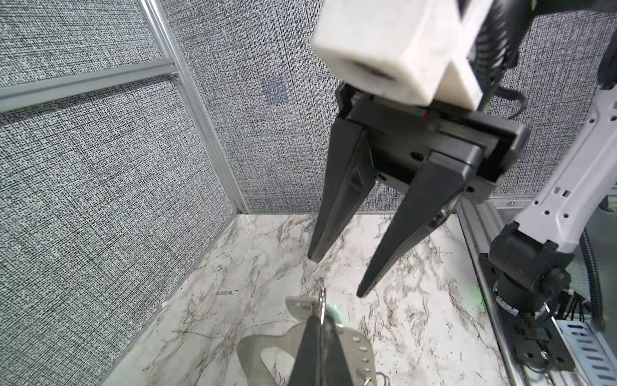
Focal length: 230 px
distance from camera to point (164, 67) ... 24.9 inches
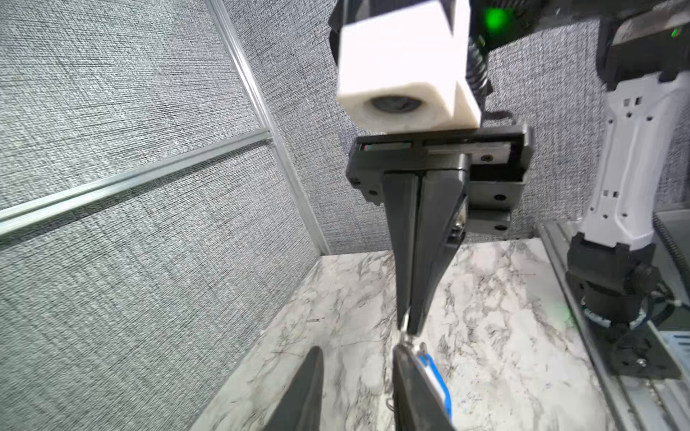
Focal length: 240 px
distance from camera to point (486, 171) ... 5.5 inches
